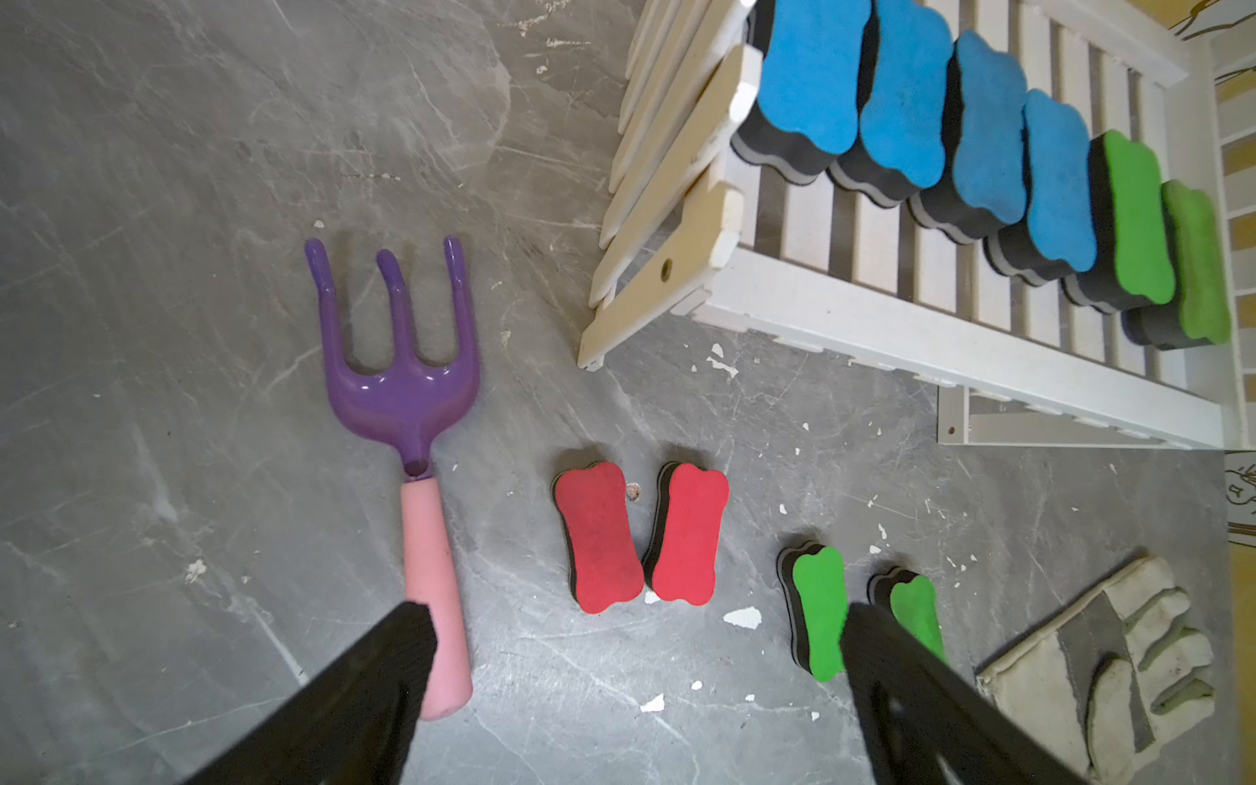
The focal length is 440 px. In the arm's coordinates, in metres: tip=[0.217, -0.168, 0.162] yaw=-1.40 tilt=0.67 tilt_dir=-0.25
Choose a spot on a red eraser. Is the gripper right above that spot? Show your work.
Red eraser: at (591, 492)
Spot straight below the gripper: (543, 516)
Offset right in the picture ≈ 0.023 m
Offset up in the picture ≈ 0.013 m
Picture right, in the arm's axes = (cos(yaw), sin(yaw)) = (cos(-1.40), sin(-1.40)) = (0.170, -0.985)
Picture up, in the arm's axes = (-sin(yaw), cos(yaw)) = (0.985, 0.170)
Move = offset right × picture right + offset up × picture up = 0.023 × (0.170, -0.985) + 0.013 × (0.985, 0.170) = (0.017, -0.020) m
Target = tip + move = (0.217, -0.168) + (0.017, -0.020) = (0.234, -0.188) m
Length of the move = √(0.017² + (-0.020)²) = 0.026 m
Lined up (within 0.02 m)? 0.026 ≥ 0.02, so no
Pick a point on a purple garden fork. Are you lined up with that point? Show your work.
Purple garden fork: at (403, 404)
Spot straight below the gripper: (543, 516)
Offset right in the picture ≈ -0.073 m
Offset up in the picture ≈ 0.056 m
Picture right, in the arm's axes = (cos(yaw), sin(yaw)) = (cos(-1.40), sin(-1.40)) = (0.170, -0.985)
Picture up, in the arm's axes = (-sin(yaw), cos(yaw)) = (0.985, 0.170)
Move = offset right × picture right + offset up × picture up = -0.073 × (0.170, -0.985) + 0.056 × (0.985, 0.170) = (0.043, 0.081) m
Target = tip + move = (0.217, -0.168) + (0.043, 0.081) = (0.260, -0.087) m
Length of the move = √(0.043² + 0.081²) = 0.092 m
Lined up (within 0.02 m)? 0.092 ≥ 0.02, so no
